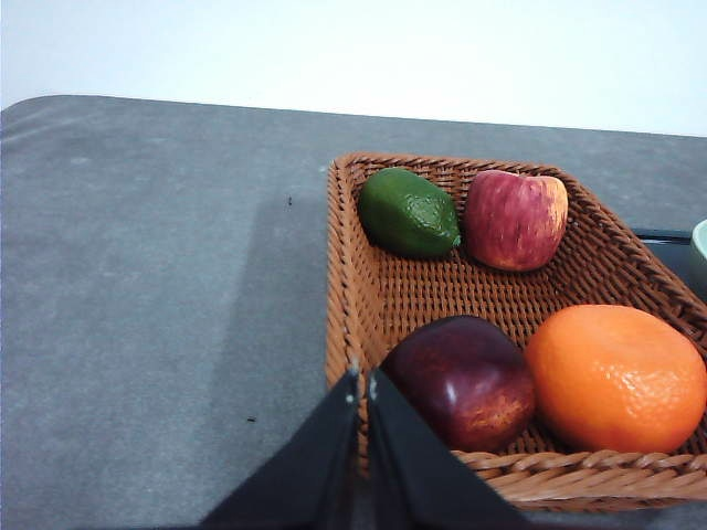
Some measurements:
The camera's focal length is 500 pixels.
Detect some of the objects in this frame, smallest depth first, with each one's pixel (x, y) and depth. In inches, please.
- red apple: [465, 378], 7.9 in
- orange fruit: [605, 377], 8.3 in
- brown wicker basket: [377, 298], 12.8 in
- red apple: [513, 222], 13.1 in
- green avocado: [402, 212], 13.8 in

